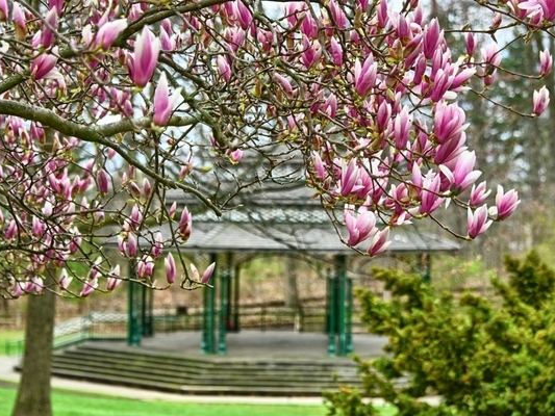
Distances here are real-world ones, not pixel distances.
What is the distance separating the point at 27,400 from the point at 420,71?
10406 millimetres

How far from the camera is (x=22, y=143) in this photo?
4.14 metres

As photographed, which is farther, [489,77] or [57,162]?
[57,162]

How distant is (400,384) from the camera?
1772 centimetres

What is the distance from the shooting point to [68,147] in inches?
163

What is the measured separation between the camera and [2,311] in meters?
31.7

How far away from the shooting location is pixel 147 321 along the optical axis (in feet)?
75.9

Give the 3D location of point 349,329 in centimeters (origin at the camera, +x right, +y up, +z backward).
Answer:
(176, -297, -1998)

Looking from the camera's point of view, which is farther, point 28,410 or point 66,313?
point 66,313

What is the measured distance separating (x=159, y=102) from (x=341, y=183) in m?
0.86

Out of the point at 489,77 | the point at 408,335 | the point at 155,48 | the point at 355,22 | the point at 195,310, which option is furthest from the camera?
the point at 195,310

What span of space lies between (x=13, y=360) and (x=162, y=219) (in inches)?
780

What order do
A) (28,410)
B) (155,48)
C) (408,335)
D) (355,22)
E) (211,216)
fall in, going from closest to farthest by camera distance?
(155,48)
(355,22)
(408,335)
(28,410)
(211,216)

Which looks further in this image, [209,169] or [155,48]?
[209,169]

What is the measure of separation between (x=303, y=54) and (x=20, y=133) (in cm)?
172

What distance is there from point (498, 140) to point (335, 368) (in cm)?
1199

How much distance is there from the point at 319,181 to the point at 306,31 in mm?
604

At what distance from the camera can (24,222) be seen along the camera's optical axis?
16.5ft

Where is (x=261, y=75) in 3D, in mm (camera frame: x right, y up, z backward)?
(-65, 551, -3380)

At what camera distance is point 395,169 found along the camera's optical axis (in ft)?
10.2

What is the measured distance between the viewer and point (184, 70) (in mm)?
3503

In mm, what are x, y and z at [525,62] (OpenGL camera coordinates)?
(9049, 5304, -29862)

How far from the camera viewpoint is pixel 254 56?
3.53 m
